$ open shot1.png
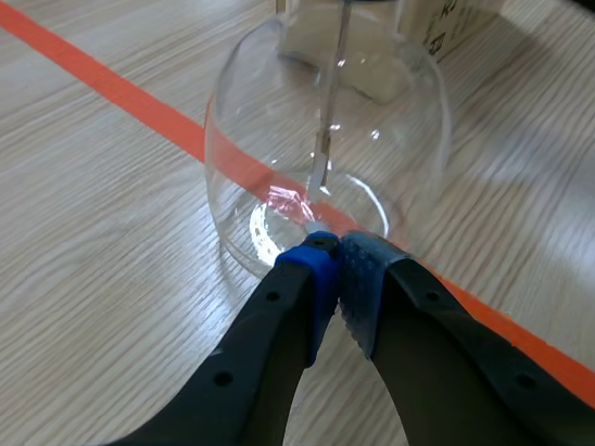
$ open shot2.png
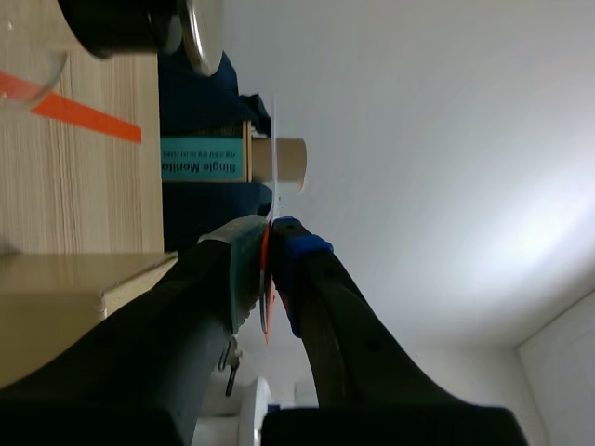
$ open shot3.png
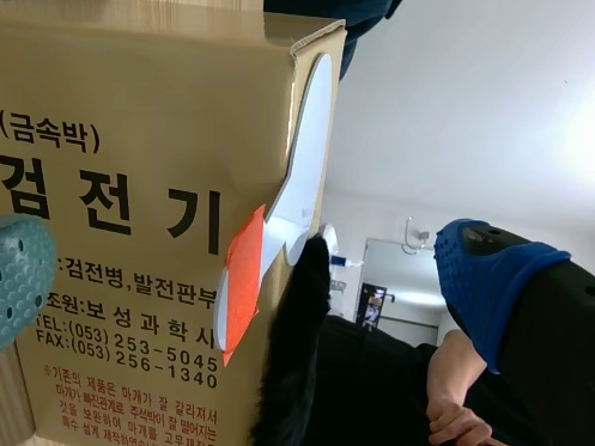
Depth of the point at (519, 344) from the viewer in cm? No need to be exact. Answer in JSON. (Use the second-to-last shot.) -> {"estimate_cm": 241}
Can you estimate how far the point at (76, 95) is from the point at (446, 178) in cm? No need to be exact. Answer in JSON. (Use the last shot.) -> {"estimate_cm": 220}
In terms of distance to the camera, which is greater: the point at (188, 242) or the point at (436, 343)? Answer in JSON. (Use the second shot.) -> {"estimate": "point at (436, 343)"}
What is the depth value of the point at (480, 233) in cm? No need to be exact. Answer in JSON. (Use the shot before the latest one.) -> {"estimate_cm": 146}
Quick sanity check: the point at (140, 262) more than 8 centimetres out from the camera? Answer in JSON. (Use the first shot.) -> {"estimate": true}
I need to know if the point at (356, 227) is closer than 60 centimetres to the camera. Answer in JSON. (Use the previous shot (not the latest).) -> {"estimate": false}
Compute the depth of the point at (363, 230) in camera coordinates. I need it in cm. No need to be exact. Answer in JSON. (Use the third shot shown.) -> {"estimate_cm": 274}
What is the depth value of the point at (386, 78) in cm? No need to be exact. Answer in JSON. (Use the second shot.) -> {"estimate_cm": 94}
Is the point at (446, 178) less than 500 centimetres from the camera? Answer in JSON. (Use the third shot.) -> {"estimate": true}
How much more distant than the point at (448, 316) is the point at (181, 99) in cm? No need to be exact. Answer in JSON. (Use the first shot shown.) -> {"estimate_cm": 18}
